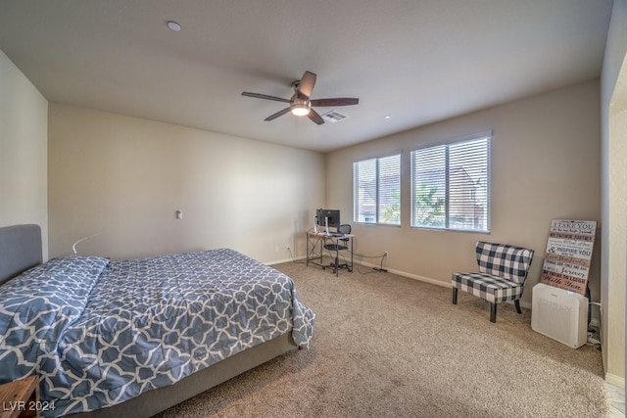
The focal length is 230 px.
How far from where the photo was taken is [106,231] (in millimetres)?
3264

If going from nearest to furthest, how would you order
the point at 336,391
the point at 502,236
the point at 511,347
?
the point at 336,391, the point at 511,347, the point at 502,236

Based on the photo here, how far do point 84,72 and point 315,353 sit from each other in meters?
3.47

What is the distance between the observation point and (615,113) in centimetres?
173

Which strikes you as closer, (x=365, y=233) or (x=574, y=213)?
(x=574, y=213)

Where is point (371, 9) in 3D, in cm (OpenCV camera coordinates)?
(39, -135, 158)

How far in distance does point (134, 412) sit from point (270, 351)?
2.86 ft

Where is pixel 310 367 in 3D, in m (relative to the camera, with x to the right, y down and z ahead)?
(-0.03, 1.29, 1.90)

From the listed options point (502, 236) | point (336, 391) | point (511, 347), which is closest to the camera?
point (336, 391)

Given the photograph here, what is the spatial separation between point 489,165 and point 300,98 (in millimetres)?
2742

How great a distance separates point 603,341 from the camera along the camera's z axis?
6.25 feet

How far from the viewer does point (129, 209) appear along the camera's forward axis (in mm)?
3436

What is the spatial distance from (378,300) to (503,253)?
1.62 metres

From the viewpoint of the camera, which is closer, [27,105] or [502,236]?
[27,105]

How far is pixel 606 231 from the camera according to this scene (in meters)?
1.84

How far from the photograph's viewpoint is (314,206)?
5.72 metres

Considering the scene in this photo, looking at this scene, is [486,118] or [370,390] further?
[486,118]

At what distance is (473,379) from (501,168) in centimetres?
259

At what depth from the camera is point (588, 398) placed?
1.58 m

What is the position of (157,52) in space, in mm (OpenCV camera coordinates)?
(-1342, -1346, 2010)

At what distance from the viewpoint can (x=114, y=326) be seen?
135 cm

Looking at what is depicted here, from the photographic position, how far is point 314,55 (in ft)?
6.76

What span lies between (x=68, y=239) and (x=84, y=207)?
451mm
